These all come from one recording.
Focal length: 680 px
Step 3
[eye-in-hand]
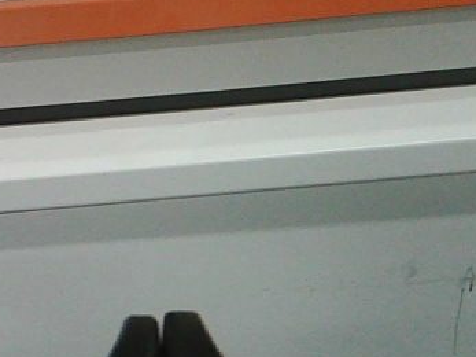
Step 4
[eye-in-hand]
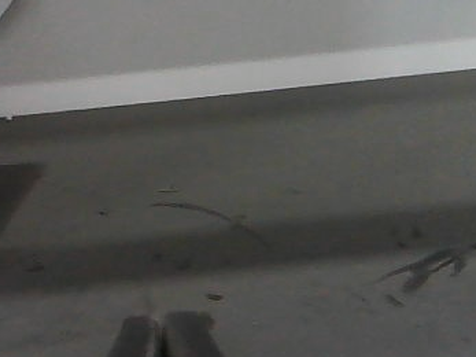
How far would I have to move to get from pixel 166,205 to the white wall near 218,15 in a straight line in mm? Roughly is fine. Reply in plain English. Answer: 440 millimetres or so.
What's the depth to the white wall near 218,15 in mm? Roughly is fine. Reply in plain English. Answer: Maybe 1009 millimetres.
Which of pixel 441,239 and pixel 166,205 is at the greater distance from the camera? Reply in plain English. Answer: My answer is pixel 166,205.
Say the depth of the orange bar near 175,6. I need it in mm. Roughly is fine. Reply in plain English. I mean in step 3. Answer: 360 millimetres or so.
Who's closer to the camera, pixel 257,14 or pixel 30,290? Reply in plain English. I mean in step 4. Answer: The closer one is pixel 30,290.
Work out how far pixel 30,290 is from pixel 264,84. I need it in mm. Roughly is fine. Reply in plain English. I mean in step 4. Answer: It's about 624 millimetres.
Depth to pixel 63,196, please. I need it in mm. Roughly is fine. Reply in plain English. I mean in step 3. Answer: Pixel 63,196 sits about 357 millimetres away.
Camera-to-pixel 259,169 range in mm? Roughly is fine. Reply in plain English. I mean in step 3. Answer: That's 363 millimetres.
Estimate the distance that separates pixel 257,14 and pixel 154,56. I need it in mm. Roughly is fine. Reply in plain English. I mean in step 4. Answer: I'd say 165 millimetres.
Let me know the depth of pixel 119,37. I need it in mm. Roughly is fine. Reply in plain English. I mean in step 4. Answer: Its depth is about 996 millimetres.
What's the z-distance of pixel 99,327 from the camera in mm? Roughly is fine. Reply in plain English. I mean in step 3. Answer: 401 millimetres, roughly.
